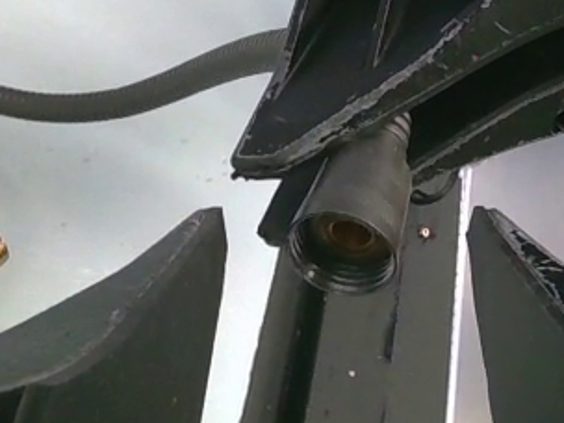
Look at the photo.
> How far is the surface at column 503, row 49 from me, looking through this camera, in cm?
16.3 centimeters.
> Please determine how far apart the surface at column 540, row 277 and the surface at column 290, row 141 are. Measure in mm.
67 millimeters.
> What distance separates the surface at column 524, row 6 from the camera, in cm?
15.7 centimeters.
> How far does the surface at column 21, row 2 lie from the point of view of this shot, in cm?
41.5 centimeters.
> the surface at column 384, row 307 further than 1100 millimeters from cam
No.
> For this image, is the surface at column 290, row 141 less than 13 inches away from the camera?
Yes.
